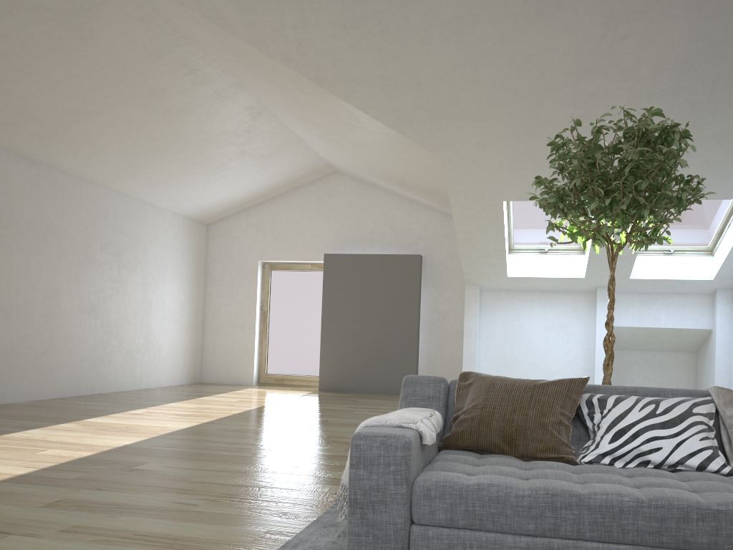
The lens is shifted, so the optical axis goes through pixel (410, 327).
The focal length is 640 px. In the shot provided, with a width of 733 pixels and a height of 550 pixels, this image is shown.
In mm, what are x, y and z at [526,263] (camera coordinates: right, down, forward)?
(1619, -890, 8865)

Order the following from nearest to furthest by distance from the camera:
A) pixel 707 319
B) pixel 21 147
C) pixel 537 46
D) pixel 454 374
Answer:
1. pixel 537 46
2. pixel 21 147
3. pixel 707 319
4. pixel 454 374

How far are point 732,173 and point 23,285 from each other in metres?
7.73

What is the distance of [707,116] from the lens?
18.7 ft

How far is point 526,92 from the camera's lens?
5657 millimetres

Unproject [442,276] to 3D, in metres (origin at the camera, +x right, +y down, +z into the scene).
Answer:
(0.53, -0.84, 10.34)

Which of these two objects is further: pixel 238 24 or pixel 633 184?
pixel 238 24

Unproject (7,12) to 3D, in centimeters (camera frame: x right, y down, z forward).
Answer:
(-322, -252, 507)

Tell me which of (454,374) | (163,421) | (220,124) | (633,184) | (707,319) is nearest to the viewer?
(633,184)

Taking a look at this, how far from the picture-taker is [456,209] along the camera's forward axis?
749cm

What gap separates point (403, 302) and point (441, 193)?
2098 mm

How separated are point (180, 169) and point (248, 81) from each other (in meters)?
2.34

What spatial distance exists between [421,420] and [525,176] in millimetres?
5118

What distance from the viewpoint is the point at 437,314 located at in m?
10.3

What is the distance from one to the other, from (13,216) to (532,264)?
20.9 feet

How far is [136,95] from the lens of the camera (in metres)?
6.74

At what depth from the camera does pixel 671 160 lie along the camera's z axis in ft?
9.29

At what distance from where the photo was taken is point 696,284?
856 centimetres

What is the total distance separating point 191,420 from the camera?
618 cm

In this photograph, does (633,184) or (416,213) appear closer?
(633,184)

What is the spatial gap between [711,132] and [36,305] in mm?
7463

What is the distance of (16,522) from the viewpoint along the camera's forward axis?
2.74 m

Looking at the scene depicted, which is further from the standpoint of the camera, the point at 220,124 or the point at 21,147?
the point at 220,124
